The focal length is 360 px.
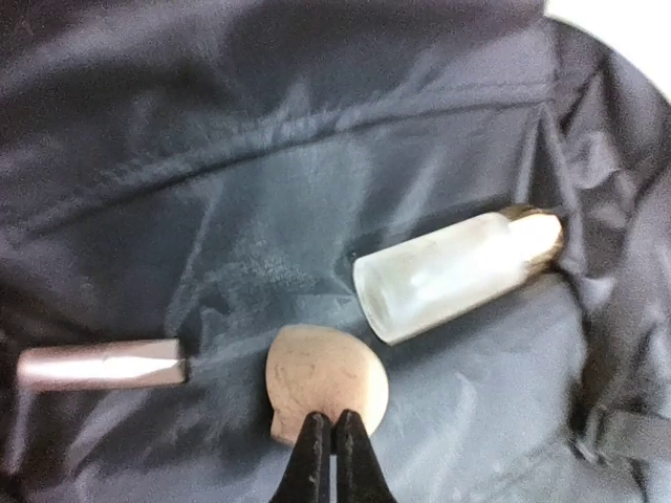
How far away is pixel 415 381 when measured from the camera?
0.14 meters

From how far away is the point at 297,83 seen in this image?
0.11m

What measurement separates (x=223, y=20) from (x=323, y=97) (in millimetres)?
45

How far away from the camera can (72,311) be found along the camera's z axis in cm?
12.3

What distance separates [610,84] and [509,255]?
132mm

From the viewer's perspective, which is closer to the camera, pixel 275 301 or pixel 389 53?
pixel 389 53

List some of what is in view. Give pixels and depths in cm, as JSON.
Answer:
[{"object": "frosted bottle", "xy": [440, 276], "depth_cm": 13.7}, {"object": "beige round sponge", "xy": [320, 375], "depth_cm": 9.1}, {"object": "silver tube", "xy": [100, 365], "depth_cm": 12.3}]

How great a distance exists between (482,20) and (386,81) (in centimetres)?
5.3

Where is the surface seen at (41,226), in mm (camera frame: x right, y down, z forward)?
(-104, -7, 98)

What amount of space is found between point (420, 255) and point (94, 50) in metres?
0.13

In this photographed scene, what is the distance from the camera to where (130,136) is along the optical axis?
97 millimetres

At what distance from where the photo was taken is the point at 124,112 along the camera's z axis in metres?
0.09

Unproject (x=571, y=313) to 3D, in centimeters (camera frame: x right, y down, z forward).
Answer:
(11.8, 3.3, 14.7)

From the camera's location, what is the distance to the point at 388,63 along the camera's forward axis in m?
0.12

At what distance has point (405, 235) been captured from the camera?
0.15 meters

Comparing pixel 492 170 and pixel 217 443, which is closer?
pixel 217 443

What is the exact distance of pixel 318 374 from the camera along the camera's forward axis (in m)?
0.09
